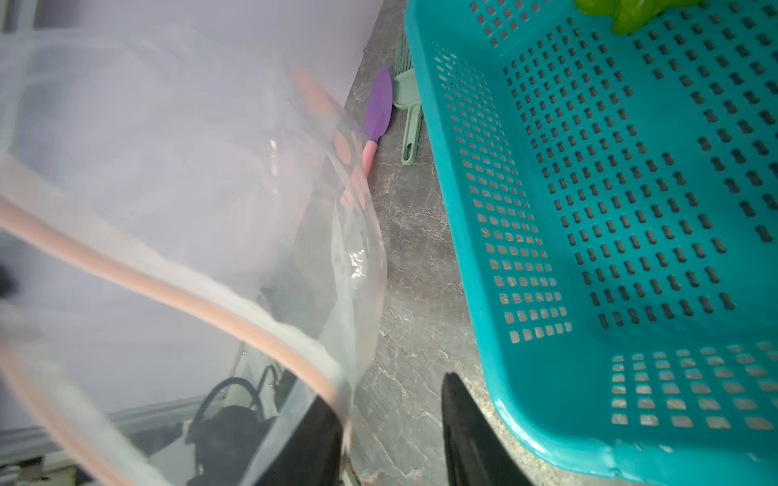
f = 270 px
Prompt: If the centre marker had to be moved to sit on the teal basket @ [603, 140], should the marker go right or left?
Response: right

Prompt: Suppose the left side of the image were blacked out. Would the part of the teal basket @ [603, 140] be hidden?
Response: no

